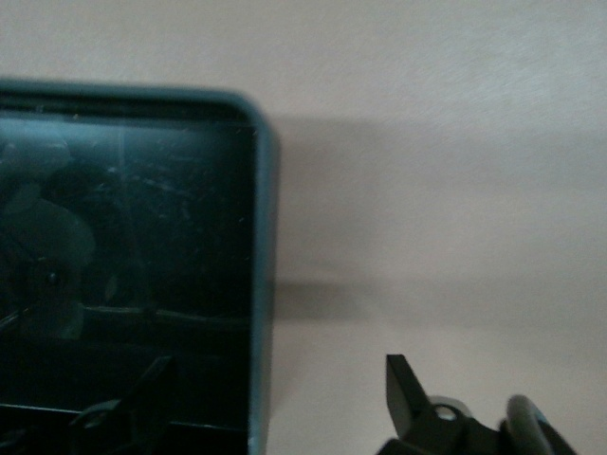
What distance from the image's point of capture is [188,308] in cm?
24.4

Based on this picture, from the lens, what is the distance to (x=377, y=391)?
0.841 feet

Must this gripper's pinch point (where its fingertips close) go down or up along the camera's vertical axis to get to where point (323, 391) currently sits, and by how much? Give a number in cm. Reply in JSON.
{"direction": "down", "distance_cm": 5.6}

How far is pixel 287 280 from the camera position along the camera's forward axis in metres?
0.238

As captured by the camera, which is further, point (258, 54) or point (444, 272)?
point (444, 272)

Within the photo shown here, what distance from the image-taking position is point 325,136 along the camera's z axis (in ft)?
0.696

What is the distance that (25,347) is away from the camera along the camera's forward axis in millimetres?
254

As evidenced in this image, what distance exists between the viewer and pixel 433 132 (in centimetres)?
20.7

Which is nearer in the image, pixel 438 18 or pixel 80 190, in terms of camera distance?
pixel 438 18

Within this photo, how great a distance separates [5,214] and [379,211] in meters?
0.242

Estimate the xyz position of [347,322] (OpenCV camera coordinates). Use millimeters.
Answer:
(28, 62, 244)

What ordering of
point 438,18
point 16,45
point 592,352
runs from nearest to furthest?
1. point 438,18
2. point 16,45
3. point 592,352

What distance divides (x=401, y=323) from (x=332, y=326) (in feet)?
0.149

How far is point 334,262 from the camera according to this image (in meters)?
0.233

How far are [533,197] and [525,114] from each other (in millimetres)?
48

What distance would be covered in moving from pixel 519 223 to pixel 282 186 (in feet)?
0.470

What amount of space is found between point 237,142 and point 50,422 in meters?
0.237

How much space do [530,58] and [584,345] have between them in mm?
182

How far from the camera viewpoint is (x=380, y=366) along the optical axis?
0.822ft

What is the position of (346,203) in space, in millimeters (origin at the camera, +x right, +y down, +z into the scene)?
(25, -15, 222)

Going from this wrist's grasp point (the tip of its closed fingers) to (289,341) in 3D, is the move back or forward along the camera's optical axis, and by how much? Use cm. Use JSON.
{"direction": "forward", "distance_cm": 8.7}

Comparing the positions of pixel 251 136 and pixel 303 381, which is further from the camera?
pixel 303 381

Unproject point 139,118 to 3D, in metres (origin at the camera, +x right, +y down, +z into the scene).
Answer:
(-0.100, -0.067, 0.220)

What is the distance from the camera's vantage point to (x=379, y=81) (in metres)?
0.202

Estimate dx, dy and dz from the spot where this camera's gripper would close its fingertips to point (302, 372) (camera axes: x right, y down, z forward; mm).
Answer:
(8, 41, 93)

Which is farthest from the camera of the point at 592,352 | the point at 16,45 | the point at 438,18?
the point at 592,352

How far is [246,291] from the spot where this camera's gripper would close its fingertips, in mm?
83
